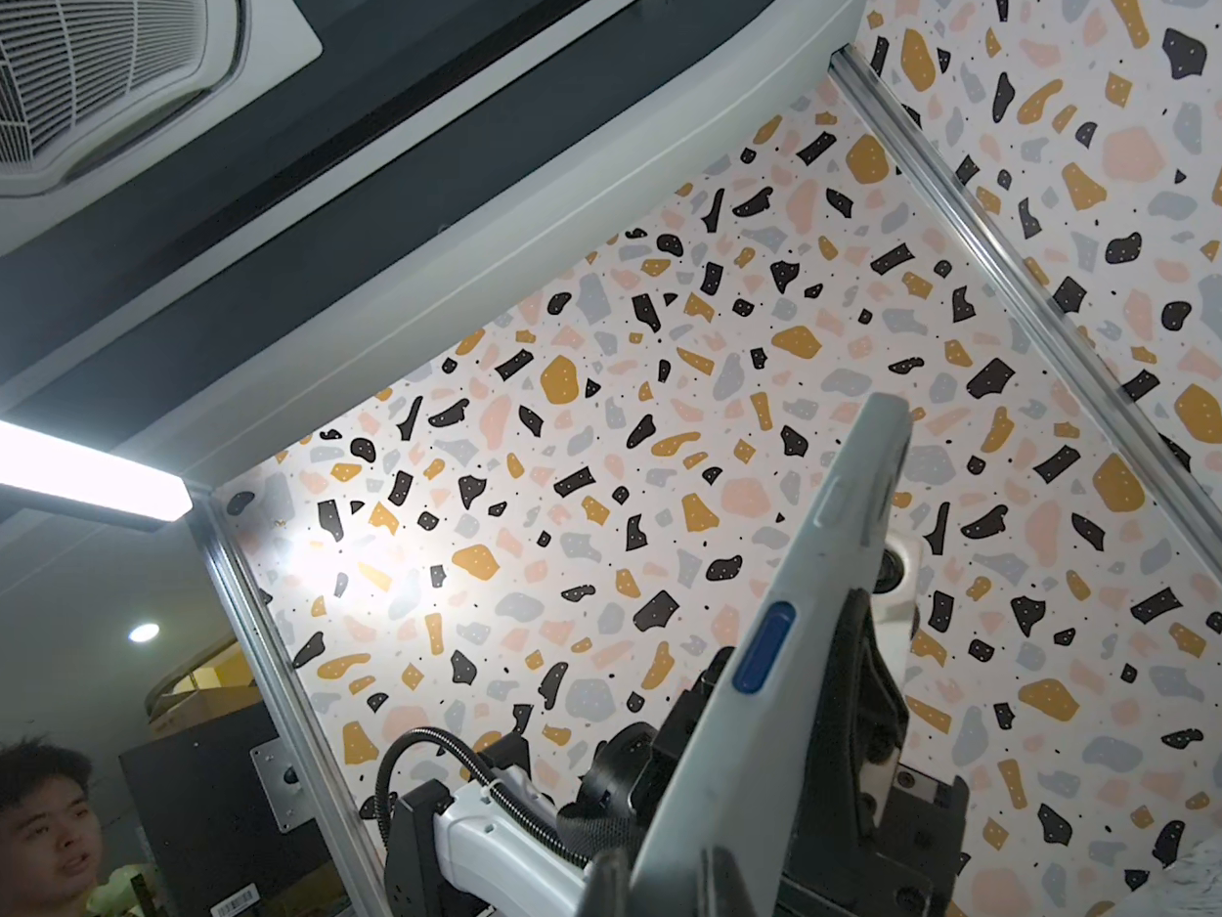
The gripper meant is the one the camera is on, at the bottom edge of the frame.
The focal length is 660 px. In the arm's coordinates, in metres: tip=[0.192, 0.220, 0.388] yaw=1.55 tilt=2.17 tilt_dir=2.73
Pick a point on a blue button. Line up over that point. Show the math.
Blue button: pixel (752, 672)
Spot straight below the gripper: (667, 886)
Gap right in the picture: about 0.027 m
Gap up in the picture: about 0.014 m
Picture right, in the arm's axes = (cos(yaw), sin(yaw)) = (cos(1.55), sin(1.55)) = (0.021, 1.000)
Picture up, in the arm's axes = (-sin(yaw), cos(yaw)) = (-1.000, 0.021)
Move = gap right * picture right + gap up * picture up = 0.027 * (0.021, 1.000) + 0.014 * (-1.000, 0.021) = (-0.013, 0.027) m
New position = tip + move = (0.192, 0.220) + (-0.013, 0.027) = (0.179, 0.247) m
Length of the move = sqrt((-0.013)^2 + 0.027^2) = 0.030 m
Lined up before the move (within 0.02 m)? 0.030 >= 0.02, so no
